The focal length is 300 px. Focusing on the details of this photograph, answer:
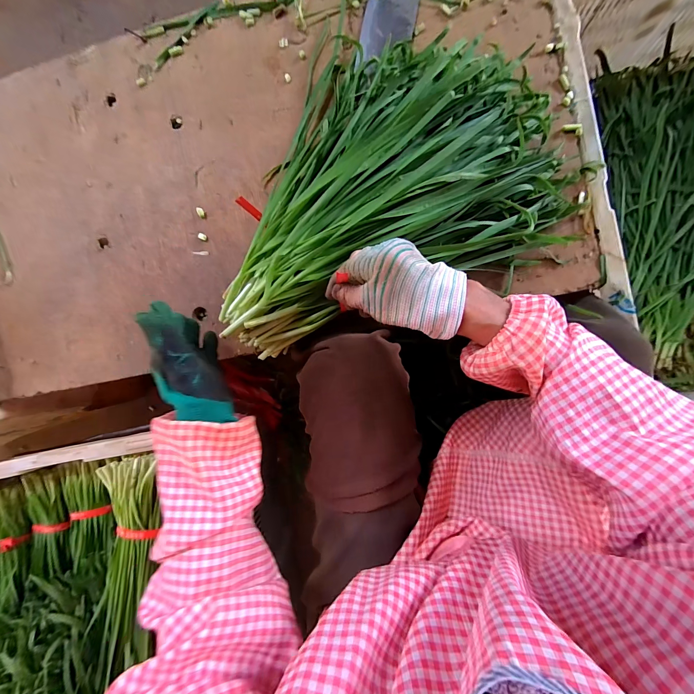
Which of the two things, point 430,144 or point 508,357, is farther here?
point 430,144

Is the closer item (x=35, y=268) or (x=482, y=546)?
(x=482, y=546)

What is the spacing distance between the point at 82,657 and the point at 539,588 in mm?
566

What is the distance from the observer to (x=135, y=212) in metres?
0.450

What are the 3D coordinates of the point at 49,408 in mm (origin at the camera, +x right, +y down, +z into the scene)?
(-545, 112, 558)

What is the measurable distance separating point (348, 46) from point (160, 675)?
0.705 m

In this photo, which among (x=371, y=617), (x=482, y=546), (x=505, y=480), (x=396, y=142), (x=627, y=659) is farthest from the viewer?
(x=505, y=480)

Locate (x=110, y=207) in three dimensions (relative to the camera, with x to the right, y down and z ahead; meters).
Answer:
(-0.353, -0.208, 0.454)

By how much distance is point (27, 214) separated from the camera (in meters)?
0.479

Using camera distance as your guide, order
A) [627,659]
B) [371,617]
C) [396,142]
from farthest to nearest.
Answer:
[396,142], [371,617], [627,659]

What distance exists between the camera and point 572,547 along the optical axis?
34.3 centimetres

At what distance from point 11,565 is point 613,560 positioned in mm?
809

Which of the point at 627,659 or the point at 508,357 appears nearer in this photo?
the point at 627,659

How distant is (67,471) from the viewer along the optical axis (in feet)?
1.636

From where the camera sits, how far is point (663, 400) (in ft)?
0.834

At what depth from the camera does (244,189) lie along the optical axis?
0.432 m

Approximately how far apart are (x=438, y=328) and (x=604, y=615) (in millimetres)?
221

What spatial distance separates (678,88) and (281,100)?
66.7 cm

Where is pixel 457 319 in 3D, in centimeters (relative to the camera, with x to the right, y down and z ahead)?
(9.5, -2.4, 26.2)

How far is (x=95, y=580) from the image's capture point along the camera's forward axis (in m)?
0.445

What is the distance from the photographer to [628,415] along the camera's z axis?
9.77 inches

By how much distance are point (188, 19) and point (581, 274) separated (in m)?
0.670

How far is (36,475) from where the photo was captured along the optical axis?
50.1cm
